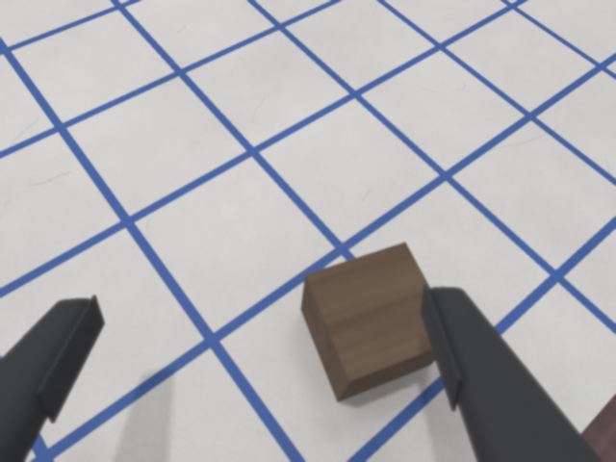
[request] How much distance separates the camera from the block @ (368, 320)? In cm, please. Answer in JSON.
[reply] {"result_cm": 11.8}
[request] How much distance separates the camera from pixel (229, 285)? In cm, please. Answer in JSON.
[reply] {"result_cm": 14.7}
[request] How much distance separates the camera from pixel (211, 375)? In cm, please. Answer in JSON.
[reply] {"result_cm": 13.4}
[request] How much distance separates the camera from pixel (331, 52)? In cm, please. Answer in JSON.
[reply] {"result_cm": 20.3}
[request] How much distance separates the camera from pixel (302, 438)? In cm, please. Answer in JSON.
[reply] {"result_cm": 12.7}
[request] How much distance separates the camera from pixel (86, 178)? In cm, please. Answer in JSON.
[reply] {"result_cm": 16.4}
